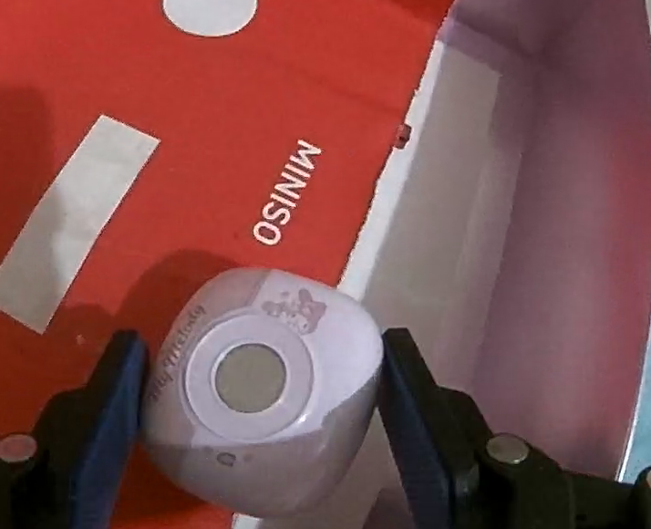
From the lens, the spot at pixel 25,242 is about 135 millimeters away.
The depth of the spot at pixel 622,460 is 87 millimeters.
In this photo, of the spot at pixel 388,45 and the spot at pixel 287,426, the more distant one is the spot at pixel 388,45.
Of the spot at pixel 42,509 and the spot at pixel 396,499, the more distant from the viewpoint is the spot at pixel 396,499.
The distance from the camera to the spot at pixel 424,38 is 185 millimeters.
